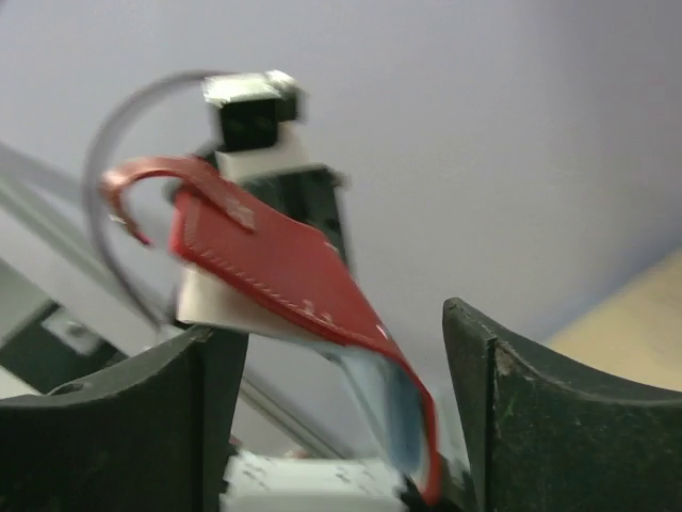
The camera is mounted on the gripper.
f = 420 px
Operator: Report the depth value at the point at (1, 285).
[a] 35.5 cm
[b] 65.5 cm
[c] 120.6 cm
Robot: c
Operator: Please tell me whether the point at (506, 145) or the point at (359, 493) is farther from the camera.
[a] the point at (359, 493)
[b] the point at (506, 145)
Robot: b
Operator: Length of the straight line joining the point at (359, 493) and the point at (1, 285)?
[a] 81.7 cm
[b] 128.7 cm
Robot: b
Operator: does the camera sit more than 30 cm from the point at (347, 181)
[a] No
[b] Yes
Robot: b
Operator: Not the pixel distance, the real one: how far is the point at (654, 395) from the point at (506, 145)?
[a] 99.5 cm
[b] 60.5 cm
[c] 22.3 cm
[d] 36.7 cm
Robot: b
